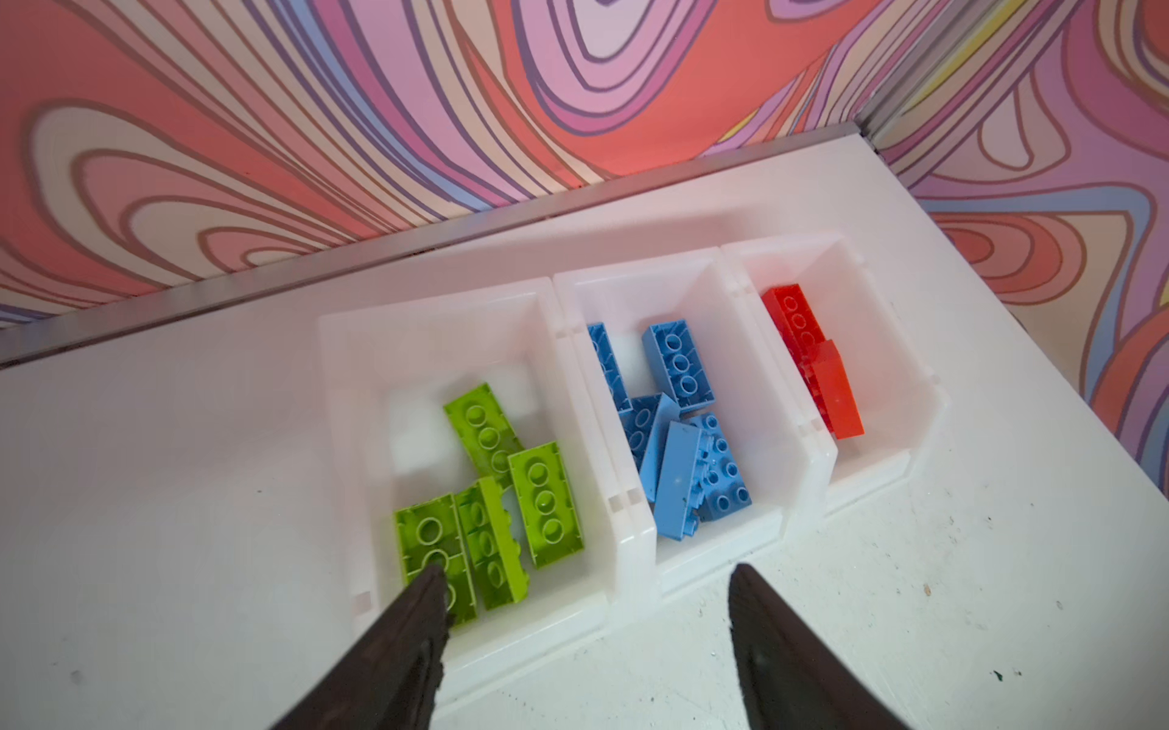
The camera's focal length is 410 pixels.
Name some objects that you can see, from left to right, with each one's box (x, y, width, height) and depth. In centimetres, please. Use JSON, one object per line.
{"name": "white plastic bin", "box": [319, 279, 314, 424], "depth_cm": 25.1}
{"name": "green toy brick", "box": [394, 495, 83, 131], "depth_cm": 22.6}
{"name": "green toy brick", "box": [444, 383, 79, 107], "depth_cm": 25.9}
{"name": "green toy brick", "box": [455, 476, 74, 134], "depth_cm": 22.3}
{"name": "green toy brick", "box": [509, 442, 75, 127], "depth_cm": 25.2}
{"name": "white plastic bin", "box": [553, 249, 282, 348], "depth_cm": 24.9}
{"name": "blue toy brick", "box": [588, 323, 44, 92], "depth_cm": 29.3}
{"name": "blue toy brick", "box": [622, 394, 58, 109], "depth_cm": 27.3}
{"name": "blue toy brick", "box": [642, 320, 73, 94], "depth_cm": 29.7}
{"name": "blue toy brick", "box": [654, 421, 48, 120], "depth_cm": 24.4}
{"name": "blue toy brick", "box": [684, 413, 67, 108], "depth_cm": 27.3}
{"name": "white plastic bin", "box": [721, 233, 228, 280], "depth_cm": 29.9}
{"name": "red toy brick", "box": [762, 284, 64, 77], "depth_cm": 34.7}
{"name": "red toy brick", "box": [801, 340, 64, 99], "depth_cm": 30.8}

